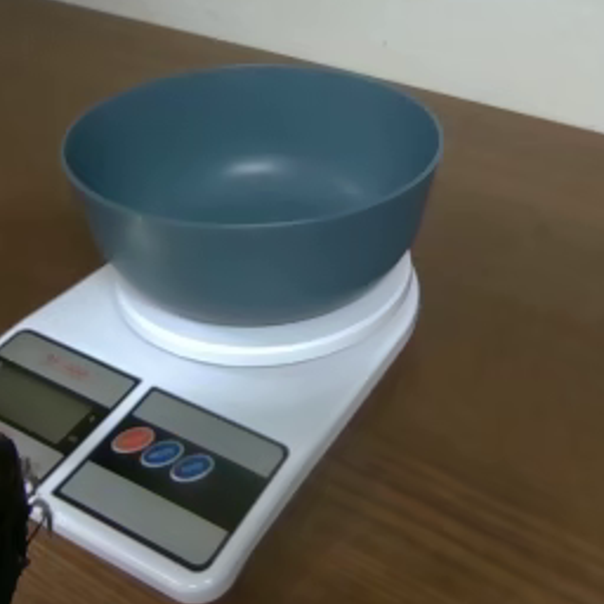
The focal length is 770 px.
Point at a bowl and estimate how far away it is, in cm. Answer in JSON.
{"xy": [251, 168], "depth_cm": 42.4}
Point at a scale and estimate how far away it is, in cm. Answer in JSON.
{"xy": [173, 416], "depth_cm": 30.4}
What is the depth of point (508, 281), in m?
0.44
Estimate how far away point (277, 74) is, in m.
0.42
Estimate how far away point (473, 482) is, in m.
0.31
